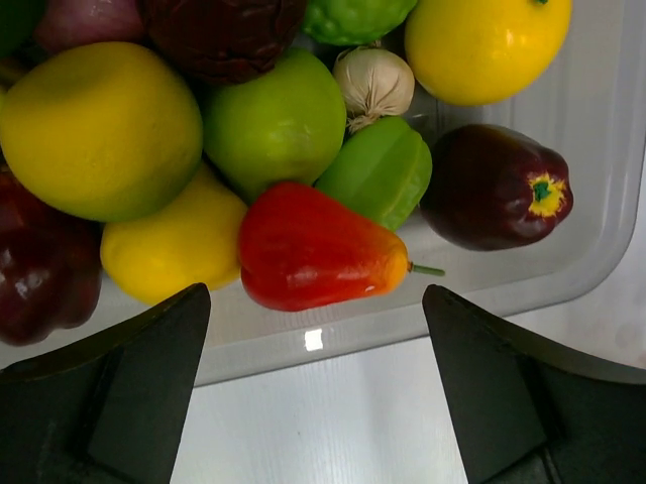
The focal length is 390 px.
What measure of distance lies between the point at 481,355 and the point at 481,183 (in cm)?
12.7

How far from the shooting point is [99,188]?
0.463 ft

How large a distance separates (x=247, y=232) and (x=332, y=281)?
43 millimetres

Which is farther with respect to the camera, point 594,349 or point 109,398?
point 594,349

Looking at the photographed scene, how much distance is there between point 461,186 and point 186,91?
0.472 ft

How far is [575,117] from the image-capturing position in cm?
21.6

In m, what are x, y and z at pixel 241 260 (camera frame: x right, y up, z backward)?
(-0.038, -0.007, -0.180)

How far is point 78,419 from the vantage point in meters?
0.069

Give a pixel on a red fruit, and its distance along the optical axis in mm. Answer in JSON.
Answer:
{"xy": [318, 247], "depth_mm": 170}

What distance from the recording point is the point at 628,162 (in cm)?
20.2

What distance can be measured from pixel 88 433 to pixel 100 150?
0.099 m

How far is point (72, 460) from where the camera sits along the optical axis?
0.069 m

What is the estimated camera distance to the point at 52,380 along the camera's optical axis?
63 mm

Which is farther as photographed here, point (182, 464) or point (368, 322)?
point (182, 464)

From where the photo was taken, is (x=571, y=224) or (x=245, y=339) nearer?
(x=245, y=339)

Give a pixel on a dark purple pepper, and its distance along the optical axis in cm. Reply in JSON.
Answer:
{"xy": [494, 188], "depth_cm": 19.9}

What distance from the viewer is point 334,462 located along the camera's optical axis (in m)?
0.312

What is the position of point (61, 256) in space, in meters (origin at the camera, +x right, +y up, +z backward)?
(-0.121, -0.005, -0.179)

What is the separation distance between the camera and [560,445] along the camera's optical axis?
0.222ft
